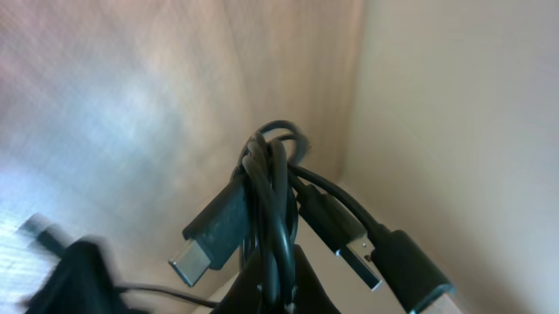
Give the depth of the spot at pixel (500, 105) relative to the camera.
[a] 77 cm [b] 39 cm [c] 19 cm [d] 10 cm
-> b
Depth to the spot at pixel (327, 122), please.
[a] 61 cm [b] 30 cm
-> a
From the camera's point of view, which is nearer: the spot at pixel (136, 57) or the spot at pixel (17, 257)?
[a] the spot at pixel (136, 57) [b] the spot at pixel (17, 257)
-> a
